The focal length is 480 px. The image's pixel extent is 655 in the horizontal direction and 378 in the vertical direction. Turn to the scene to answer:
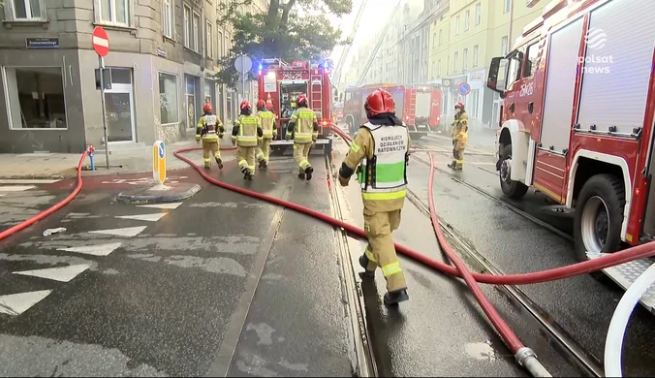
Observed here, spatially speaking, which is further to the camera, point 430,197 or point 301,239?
point 430,197

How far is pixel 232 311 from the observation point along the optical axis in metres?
3.67

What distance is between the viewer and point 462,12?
35.0 meters

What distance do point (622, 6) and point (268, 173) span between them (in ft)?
26.6

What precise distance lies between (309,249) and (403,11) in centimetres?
5520

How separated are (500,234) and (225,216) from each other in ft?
12.3

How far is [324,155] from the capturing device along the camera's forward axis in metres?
15.7

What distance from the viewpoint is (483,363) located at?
296cm

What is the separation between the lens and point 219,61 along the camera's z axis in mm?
23672

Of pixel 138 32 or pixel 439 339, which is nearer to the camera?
pixel 439 339

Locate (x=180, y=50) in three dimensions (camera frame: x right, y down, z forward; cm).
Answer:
(-615, -579, 2005)

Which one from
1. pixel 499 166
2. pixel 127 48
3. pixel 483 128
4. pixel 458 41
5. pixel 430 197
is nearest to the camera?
pixel 430 197

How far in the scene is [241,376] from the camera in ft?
9.05

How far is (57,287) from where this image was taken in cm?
421

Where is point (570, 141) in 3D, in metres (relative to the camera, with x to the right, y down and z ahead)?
(2.69, -0.53, 5.31)

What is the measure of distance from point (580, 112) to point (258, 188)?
5810mm

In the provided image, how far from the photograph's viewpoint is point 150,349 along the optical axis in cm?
310

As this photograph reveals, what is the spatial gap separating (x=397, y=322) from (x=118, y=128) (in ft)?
49.9

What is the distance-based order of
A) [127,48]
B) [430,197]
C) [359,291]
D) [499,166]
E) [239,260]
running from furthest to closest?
[127,48], [499,166], [430,197], [239,260], [359,291]

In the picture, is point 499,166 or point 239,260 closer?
point 239,260

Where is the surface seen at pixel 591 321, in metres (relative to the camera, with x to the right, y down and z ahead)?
(1.98, 0.99, 3.58)

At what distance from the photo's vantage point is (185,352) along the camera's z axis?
3.05 m

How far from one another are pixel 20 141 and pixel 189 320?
14749 mm
